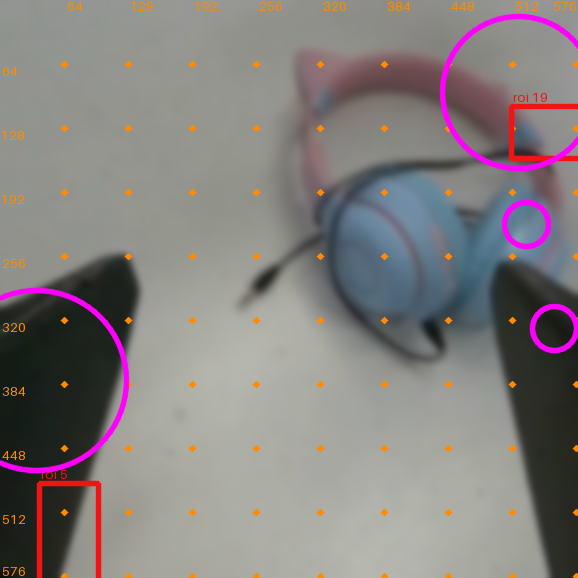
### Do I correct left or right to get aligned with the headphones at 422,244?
right

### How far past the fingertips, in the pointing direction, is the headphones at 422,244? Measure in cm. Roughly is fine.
around 12 cm

